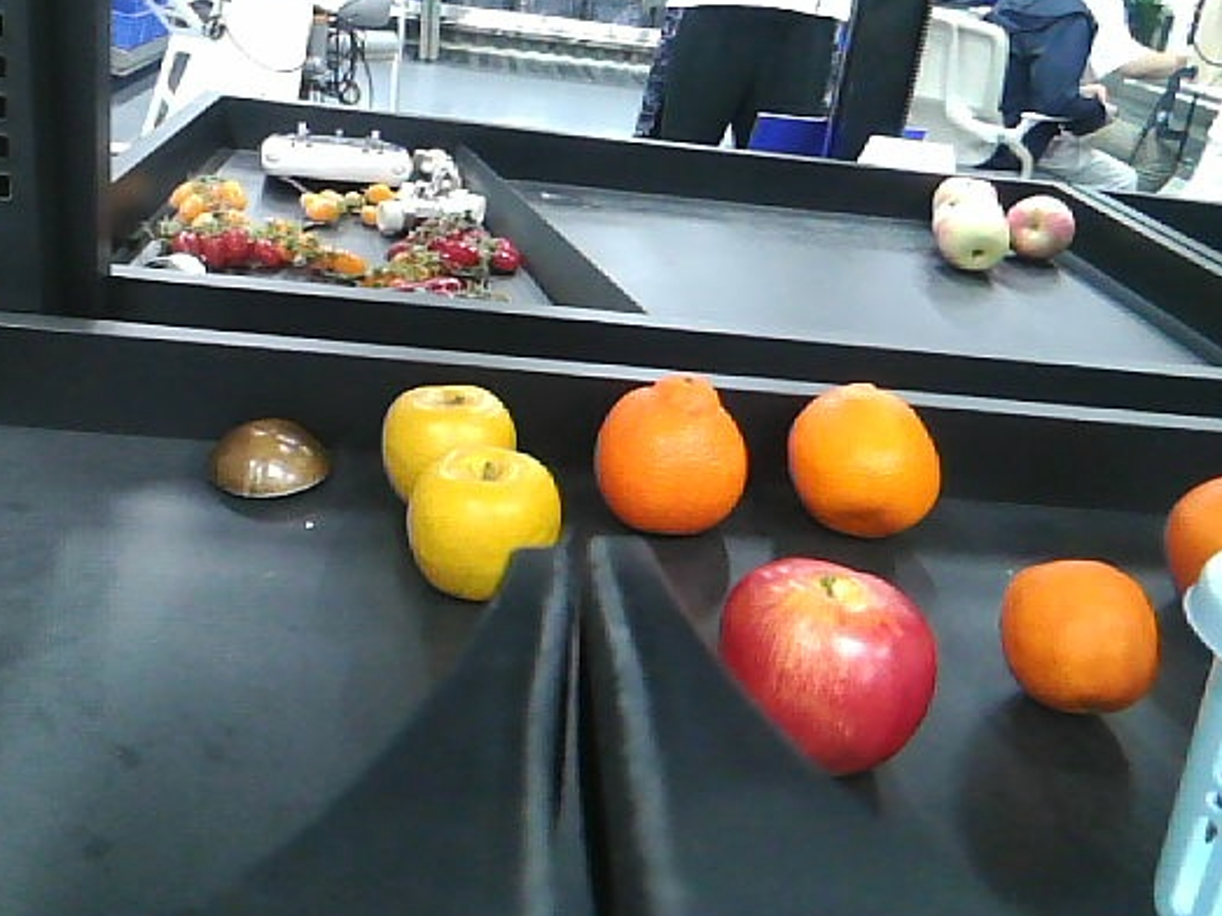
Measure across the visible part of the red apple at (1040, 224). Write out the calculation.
True span ≈ 8.0 cm
Edge pixels: (1040, 195), (1040, 258)
Apparent span = 258 - 195 = 63 px
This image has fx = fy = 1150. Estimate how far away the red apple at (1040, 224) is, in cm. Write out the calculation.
Depth = focal length · true span / apparent span = 1150 · 8.0 / 63 = 146.0 cm
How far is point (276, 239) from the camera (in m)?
1.105
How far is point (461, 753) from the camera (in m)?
0.077
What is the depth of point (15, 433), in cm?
72.3
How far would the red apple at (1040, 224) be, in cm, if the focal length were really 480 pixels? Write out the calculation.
Depth = focal length · true span / apparent span = 480 · 8.0 / 63 = 61.0 cm
